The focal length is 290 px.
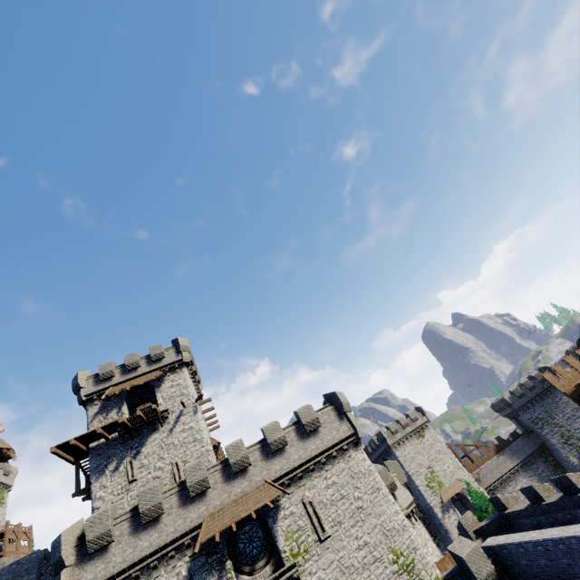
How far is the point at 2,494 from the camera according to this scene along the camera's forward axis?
50.4m

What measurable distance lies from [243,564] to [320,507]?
5.77 m

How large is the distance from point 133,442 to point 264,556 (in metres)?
15.6

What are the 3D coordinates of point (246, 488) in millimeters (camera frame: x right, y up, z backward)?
(-2980, -13710, -20078)

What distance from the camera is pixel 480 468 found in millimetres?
52531

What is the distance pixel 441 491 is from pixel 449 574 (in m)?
37.9

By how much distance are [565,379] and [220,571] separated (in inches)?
1387

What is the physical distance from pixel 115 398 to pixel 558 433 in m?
70.8

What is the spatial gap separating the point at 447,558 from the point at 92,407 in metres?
32.8

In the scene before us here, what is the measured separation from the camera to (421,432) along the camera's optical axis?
5491 centimetres

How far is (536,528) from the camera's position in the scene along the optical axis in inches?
745

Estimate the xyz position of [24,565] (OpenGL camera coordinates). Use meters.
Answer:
(-23.82, -24.72, -26.06)

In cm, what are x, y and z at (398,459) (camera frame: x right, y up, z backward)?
(1928, -3009, -5162)

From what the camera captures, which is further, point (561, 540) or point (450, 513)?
point (450, 513)

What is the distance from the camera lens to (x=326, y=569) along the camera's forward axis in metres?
17.8

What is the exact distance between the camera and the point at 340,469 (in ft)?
70.6

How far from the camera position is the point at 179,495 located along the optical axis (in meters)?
19.6

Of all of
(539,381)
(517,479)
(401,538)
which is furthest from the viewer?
(539,381)

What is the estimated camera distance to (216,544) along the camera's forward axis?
18281mm

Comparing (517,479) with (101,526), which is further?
(517,479)

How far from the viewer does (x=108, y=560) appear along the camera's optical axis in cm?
1720

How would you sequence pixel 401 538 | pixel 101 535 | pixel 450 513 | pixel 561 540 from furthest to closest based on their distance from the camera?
pixel 450 513
pixel 401 538
pixel 101 535
pixel 561 540
